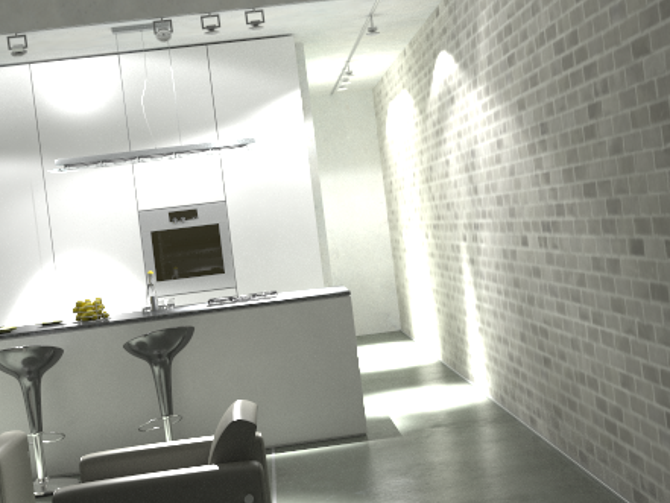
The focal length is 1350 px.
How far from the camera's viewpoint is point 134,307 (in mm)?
10866

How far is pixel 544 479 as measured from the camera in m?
6.96

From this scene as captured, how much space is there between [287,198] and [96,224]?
1.54m

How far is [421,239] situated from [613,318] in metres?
7.23

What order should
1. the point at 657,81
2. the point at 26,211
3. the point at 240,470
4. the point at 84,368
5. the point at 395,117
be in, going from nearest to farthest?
1. the point at 657,81
2. the point at 240,470
3. the point at 84,368
4. the point at 26,211
5. the point at 395,117

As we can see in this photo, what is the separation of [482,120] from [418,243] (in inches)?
188

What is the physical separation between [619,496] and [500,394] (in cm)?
327

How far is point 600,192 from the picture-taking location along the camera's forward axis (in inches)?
237

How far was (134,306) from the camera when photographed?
10866 millimetres

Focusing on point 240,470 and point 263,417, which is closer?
point 240,470

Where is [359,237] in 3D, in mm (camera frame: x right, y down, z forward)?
(304, -170, 16652)

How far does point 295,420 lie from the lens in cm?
904

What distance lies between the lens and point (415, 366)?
41.5 feet

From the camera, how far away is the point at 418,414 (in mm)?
9731

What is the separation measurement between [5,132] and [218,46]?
181cm

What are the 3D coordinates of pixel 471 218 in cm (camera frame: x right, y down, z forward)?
(101, -25, 990)

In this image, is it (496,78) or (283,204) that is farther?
(283,204)

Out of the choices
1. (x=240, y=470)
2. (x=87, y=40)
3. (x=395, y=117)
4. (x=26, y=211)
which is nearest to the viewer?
(x=240, y=470)

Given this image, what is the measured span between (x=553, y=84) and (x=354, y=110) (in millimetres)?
10020

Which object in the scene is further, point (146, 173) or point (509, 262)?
point (146, 173)

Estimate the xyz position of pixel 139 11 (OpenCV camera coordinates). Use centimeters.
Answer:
(-135, -165, 934)

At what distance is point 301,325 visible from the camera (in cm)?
903

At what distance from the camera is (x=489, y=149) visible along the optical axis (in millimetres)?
8760
